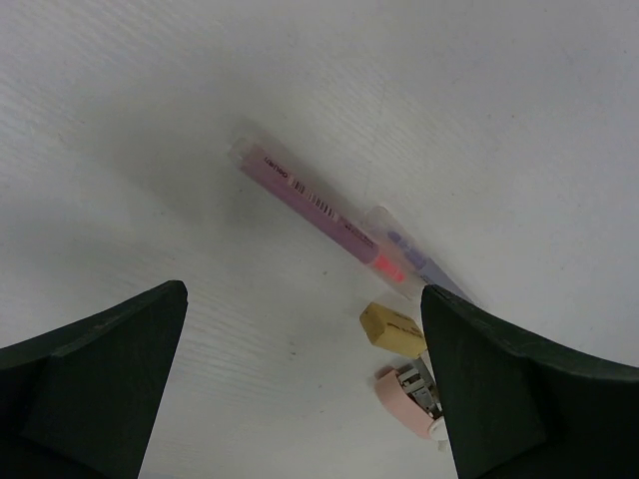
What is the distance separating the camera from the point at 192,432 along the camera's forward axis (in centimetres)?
22.6

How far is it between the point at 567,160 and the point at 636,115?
0.125 feet

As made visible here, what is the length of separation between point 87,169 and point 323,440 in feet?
0.722

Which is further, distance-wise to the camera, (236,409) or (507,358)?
(236,409)

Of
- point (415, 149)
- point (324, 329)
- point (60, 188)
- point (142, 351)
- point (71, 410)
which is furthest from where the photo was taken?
point (324, 329)

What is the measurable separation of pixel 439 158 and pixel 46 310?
0.182 meters

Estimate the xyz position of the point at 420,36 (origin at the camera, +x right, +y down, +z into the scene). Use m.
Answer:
(0.039, -0.078, 0.144)

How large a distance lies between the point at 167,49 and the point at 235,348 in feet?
0.455

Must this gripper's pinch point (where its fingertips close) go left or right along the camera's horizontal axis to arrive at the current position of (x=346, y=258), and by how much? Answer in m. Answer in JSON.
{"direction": "right", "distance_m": 0.021}

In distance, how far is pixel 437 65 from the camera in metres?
0.152

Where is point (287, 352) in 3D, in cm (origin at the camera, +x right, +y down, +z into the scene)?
(-1.5, 5.8, 21.1)

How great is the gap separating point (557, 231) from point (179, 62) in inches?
8.17

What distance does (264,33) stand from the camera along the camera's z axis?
0.430 ft

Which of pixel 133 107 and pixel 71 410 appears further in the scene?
pixel 133 107

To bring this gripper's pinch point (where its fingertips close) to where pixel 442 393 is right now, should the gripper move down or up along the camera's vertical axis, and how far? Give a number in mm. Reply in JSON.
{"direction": "down", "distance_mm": 31}

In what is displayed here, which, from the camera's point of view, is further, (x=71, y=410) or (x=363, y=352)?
(x=363, y=352)

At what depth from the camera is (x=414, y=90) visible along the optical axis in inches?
6.08

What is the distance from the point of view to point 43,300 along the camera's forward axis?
0.160m

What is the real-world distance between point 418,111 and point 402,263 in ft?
0.233

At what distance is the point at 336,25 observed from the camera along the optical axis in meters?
0.135

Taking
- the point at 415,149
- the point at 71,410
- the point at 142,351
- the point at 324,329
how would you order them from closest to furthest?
the point at 71,410 → the point at 142,351 → the point at 415,149 → the point at 324,329

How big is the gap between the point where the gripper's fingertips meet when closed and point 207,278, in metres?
0.050

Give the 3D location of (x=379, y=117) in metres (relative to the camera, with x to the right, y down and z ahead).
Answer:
(0.026, -0.052, 0.156)

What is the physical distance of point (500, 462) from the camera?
8.6 cm

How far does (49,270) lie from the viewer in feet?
0.506

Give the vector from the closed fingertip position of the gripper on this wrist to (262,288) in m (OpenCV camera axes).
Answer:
(-0.020, 0.003, 0.035)

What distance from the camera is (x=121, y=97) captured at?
0.130 metres
